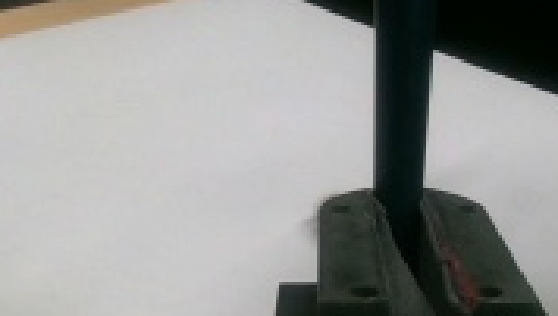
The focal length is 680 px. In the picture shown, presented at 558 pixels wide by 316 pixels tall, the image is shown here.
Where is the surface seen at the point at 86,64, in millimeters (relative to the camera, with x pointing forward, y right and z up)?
(439, -119, 57)

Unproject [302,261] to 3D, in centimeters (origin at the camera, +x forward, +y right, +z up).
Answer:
(28.6, 1.0, -4.4)

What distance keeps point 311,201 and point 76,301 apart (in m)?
0.121

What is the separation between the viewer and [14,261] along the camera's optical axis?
0.886 ft

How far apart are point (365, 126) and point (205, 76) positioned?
11.0 centimetres

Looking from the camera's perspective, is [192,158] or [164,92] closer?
[192,158]

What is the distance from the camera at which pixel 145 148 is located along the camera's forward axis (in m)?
0.356

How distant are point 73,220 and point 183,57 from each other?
196 mm

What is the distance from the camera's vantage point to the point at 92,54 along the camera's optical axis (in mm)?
452

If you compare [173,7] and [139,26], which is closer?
[139,26]

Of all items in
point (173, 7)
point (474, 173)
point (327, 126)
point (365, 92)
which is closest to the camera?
point (474, 173)

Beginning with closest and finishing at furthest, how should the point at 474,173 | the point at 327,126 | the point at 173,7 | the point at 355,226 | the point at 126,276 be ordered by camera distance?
the point at 355,226, the point at 126,276, the point at 474,173, the point at 327,126, the point at 173,7

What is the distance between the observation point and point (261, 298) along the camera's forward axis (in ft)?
0.863

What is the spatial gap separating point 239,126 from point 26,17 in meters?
0.246

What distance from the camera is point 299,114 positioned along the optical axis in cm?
41.0

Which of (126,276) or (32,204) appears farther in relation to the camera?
(32,204)

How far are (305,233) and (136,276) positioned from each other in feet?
0.255

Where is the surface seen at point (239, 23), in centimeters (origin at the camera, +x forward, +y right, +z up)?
(53.7, -2.9, 10.2)

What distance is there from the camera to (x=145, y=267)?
0.898 ft

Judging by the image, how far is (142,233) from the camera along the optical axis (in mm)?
294

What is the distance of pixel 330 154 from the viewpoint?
1.218 ft

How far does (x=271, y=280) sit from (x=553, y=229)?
14.9cm

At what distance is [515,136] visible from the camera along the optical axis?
0.415 metres
